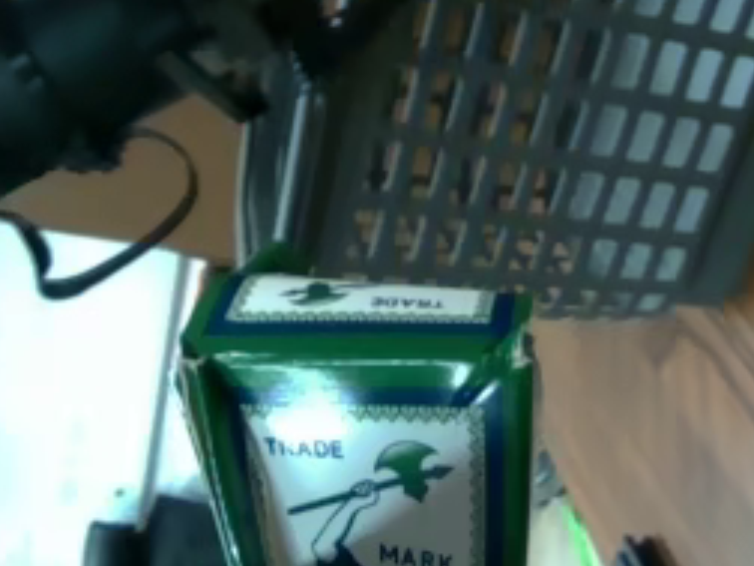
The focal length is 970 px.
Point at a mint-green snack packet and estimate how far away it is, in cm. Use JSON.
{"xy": [360, 381], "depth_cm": 7.3}
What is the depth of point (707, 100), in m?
0.504
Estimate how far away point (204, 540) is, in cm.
292.9
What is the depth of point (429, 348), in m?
0.072
